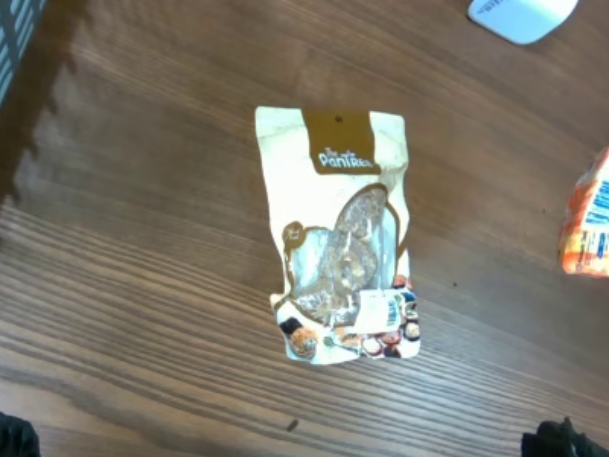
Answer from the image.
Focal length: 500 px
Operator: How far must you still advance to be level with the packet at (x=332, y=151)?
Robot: The packet at (x=332, y=151): 36.2 centimetres.
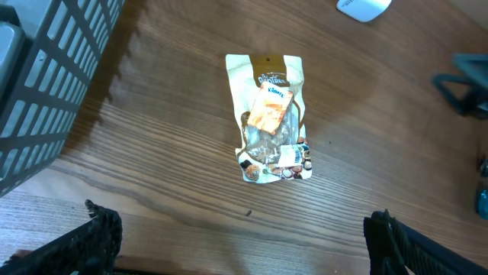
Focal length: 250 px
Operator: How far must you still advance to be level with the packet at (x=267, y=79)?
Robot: The packet at (x=267, y=79): 35.5 centimetres.
